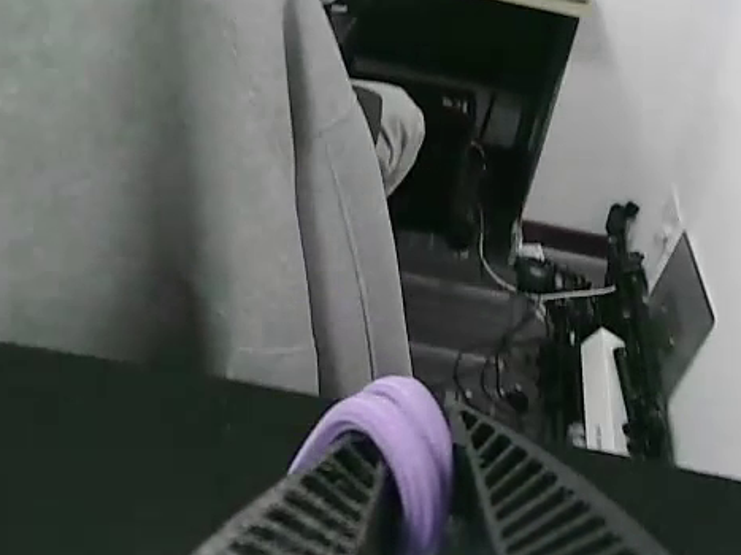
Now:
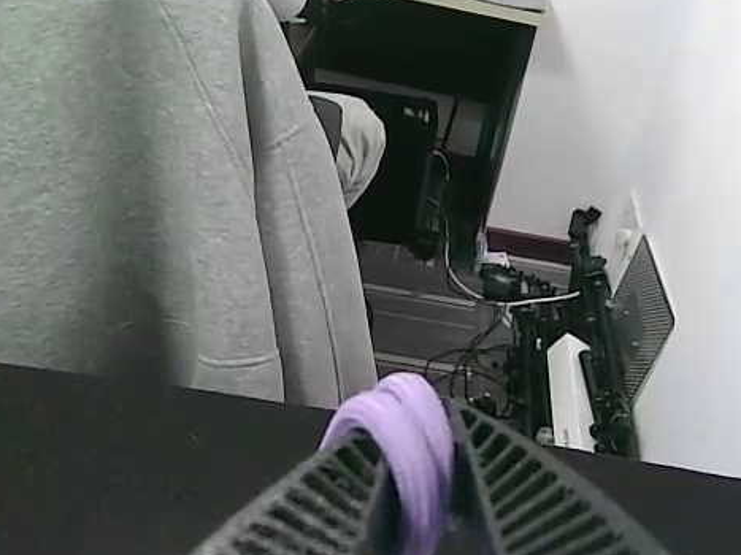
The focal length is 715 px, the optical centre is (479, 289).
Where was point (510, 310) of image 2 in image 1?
[543, 303]
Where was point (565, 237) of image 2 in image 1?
[602, 231]
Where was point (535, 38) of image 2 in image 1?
[577, 30]
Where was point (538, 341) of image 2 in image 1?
[572, 336]
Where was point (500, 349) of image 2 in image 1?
[533, 343]
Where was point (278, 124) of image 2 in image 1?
[320, 113]
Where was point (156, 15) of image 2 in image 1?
[200, 0]
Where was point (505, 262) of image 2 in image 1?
[540, 255]
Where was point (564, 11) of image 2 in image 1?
[607, 3]
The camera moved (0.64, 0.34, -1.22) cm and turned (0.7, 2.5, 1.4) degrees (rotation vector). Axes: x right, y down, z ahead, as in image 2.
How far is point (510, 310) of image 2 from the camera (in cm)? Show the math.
Same point in image 1: (543, 303)
Lens distortion: small
Corrected for the turn = (543, 303) rotated by (-0.7, -2.5, -1.4) degrees = (512, 311)
Shift in x = 512 − 510 = 2 px, too small to triangulate
Estimated depth ≈ 172.3 cm
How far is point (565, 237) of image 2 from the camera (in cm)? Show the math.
Same point in image 1: (602, 231)
Lens distortion: small
Corrected for the turn = (602, 231) rotated by (-0.7, -2.5, -1.4) degrees = (569, 238)
Shift in x = 569 − 565 = 4 px, too small to triangulate
Estimated depth ≈ 196.1 cm
